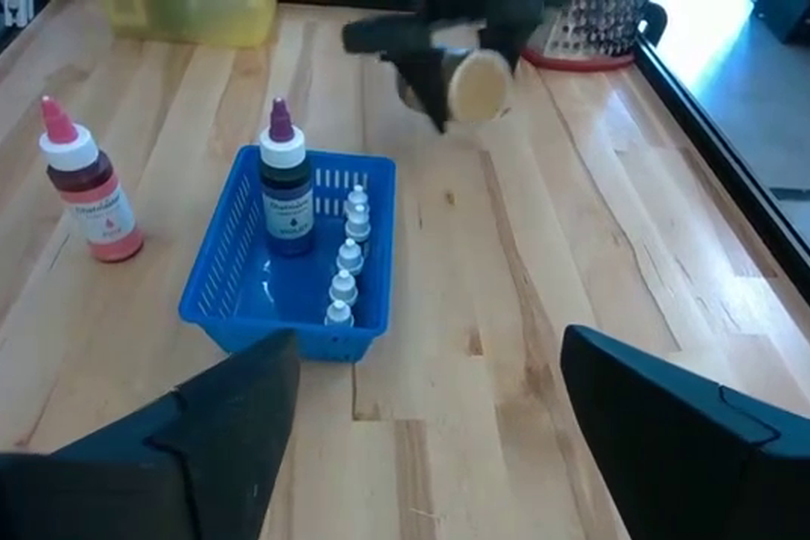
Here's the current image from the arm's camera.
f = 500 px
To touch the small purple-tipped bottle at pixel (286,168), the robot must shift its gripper 7.9 cm to the left, 0.8 cm up and 21.1 cm forward.
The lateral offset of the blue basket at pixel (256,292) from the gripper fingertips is 10.8 cm to the left.
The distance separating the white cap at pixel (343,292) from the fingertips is 19.4 cm.
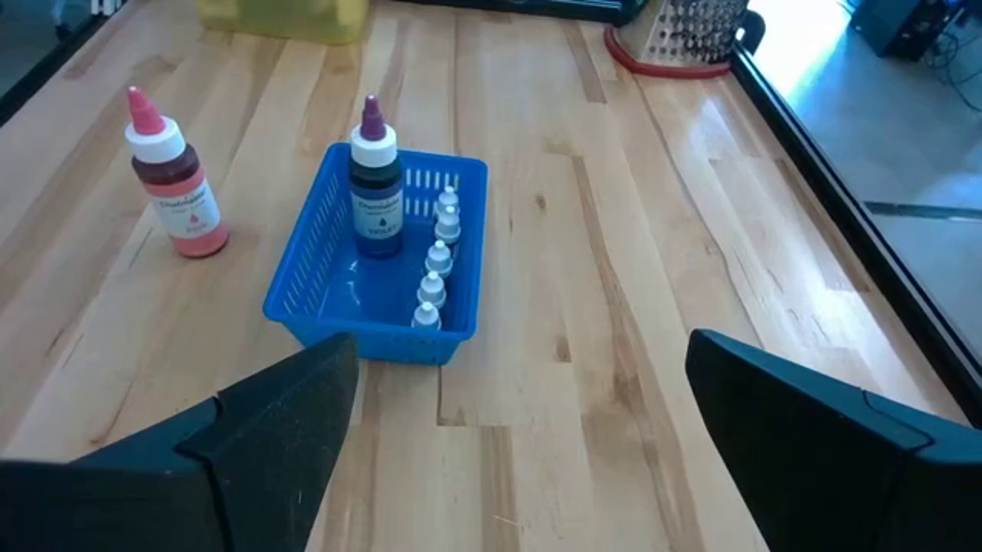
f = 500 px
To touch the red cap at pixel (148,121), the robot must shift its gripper 20.1 cm to the left, 3.9 cm up and 19.3 cm forward.
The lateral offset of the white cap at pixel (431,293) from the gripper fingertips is 4.4 cm to the left.
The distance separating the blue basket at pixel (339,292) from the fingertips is 25.8 cm.
